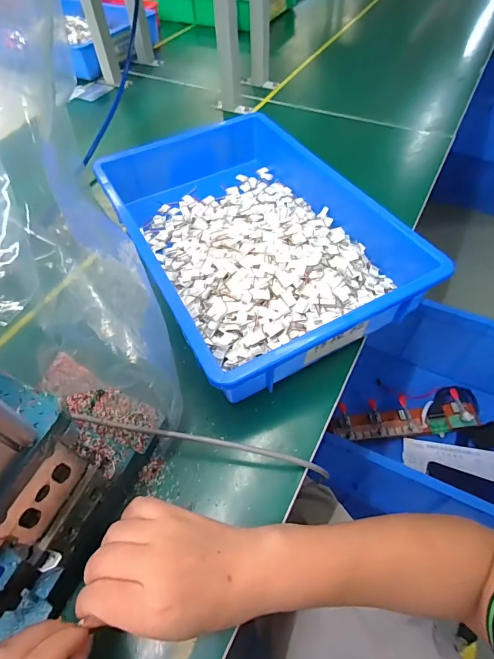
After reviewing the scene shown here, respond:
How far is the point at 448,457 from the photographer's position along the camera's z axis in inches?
33.64

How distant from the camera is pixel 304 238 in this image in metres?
0.499

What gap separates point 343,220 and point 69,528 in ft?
1.537

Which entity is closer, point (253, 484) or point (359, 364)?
point (253, 484)

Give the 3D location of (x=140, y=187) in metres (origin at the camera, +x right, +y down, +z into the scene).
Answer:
(-0.171, -0.229, 0.608)

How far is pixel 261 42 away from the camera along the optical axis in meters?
0.770

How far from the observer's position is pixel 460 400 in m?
0.886

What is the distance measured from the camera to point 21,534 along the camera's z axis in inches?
9.38

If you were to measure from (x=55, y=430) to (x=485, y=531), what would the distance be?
0.385m

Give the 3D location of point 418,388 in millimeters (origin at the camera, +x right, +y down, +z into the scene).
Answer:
(442, 153, 975)

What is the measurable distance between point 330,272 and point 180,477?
0.947 ft

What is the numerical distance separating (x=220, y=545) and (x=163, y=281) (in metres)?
0.254

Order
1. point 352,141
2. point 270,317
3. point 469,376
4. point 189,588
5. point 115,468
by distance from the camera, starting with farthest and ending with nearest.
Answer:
point 352,141 > point 469,376 > point 270,317 > point 115,468 > point 189,588

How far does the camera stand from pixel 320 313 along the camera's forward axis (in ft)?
1.419

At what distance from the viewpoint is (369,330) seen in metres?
0.430

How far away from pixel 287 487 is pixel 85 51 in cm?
98.7

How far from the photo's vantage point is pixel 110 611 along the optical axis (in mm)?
248

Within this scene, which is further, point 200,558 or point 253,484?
point 253,484

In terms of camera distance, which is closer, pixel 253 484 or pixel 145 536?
pixel 145 536

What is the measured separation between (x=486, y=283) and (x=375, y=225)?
4.461 ft

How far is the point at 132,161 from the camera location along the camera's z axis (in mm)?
579

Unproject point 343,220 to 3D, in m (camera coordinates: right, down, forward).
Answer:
(0.133, -0.151, 0.523)

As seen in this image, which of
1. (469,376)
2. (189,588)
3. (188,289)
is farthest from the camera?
(469,376)
